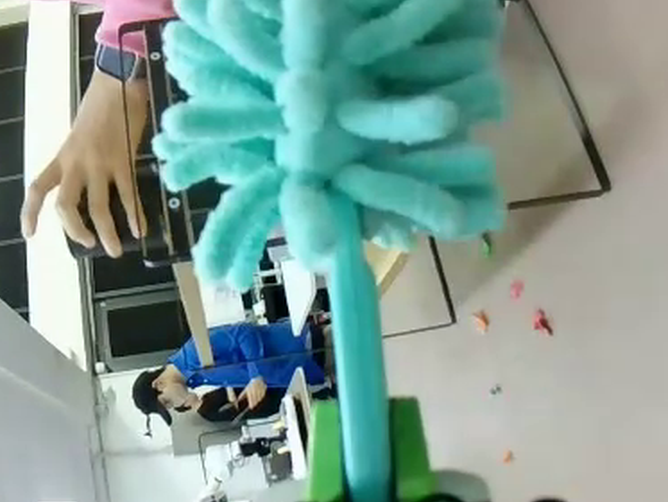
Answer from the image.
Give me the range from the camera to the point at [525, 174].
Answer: 61.5 centimeters
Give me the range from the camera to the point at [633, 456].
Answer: 49.1 centimeters
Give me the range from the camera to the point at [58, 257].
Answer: 653.5 centimeters
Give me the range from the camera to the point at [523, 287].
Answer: 65.0 centimeters
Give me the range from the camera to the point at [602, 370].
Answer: 53.0 centimeters
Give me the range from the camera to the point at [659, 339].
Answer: 44.9 centimeters
